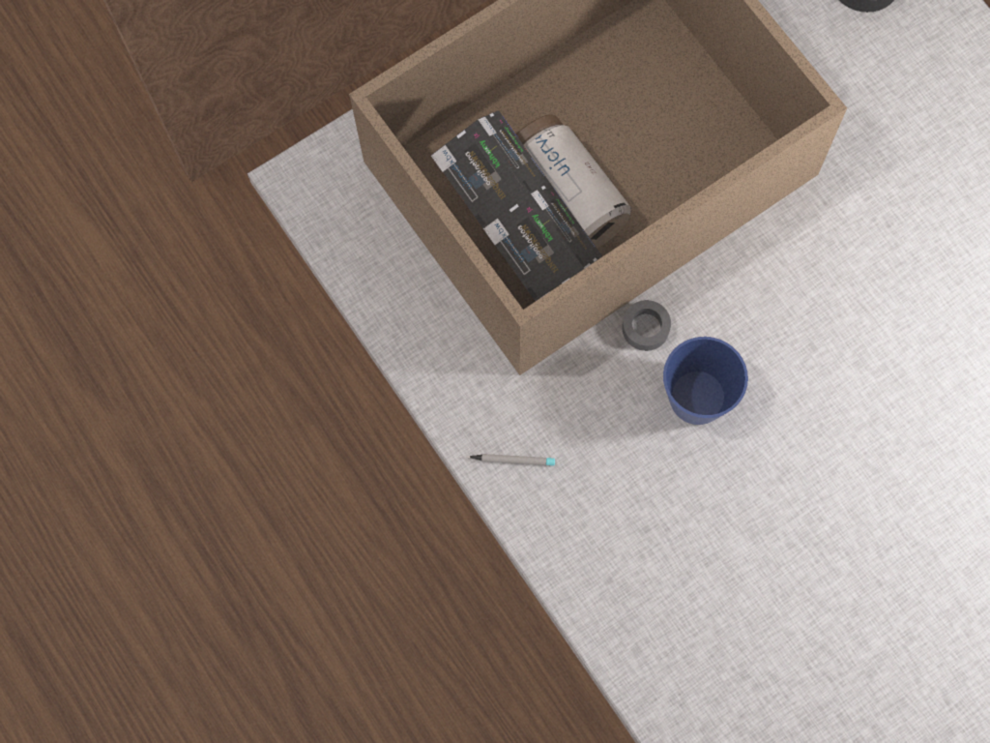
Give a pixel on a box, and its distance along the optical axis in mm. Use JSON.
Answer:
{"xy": [516, 204], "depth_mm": 1701}

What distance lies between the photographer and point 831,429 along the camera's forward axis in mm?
1774

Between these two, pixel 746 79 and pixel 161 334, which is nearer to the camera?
pixel 746 79

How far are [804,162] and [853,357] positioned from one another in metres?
0.21

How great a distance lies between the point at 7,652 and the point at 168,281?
1.958 feet

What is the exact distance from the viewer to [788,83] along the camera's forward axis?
175.2 cm

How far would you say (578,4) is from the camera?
183.1cm

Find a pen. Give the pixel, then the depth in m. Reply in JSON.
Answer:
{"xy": [513, 459], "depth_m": 1.761}

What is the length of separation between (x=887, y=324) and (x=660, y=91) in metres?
0.36

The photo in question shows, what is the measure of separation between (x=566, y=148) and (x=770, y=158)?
0.736 feet

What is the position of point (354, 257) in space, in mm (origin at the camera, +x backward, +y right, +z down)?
(-1834, -153, -123)

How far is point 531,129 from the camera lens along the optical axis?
178.9cm

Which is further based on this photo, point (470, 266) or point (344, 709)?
point (344, 709)

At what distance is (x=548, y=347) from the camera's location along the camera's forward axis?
1.77m

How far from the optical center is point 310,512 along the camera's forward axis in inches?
97.34

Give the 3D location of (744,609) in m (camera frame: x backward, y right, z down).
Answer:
(-1.722, 0.255, 0.242)

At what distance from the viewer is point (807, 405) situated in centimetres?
178.2

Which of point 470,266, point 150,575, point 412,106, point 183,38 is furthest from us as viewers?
point 150,575

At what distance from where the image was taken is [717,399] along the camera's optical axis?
1.78 m
